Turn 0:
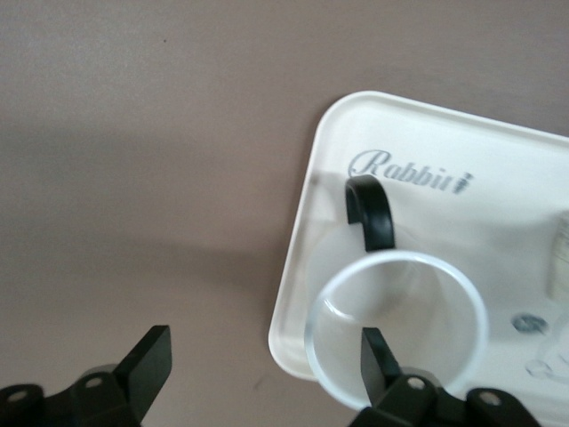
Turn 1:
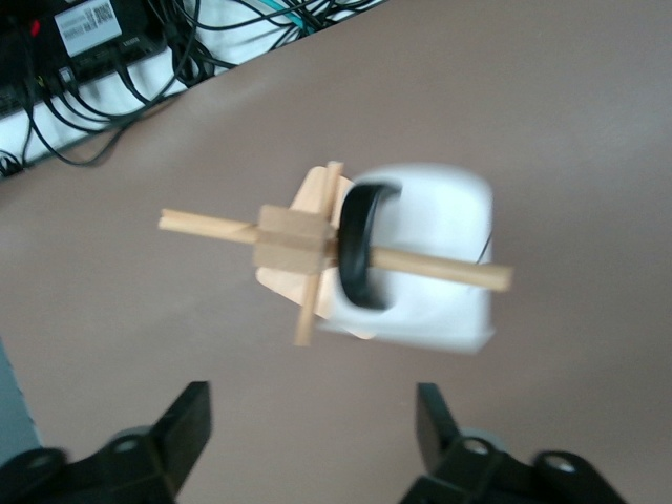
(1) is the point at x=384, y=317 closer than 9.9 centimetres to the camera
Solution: No
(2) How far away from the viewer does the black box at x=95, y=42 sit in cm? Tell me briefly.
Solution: I'd estimate 51.4 centimetres.
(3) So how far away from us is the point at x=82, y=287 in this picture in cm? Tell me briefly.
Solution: Roughly 53.0 centimetres.
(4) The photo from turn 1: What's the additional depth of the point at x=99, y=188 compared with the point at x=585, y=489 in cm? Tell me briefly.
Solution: About 43.8 centimetres.
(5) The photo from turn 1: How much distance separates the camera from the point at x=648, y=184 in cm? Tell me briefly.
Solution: It's roughly 47.5 centimetres from the lens.
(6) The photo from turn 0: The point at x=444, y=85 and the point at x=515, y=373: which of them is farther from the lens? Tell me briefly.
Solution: The point at x=515, y=373 is further.
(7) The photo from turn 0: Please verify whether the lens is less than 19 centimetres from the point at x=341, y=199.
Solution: No
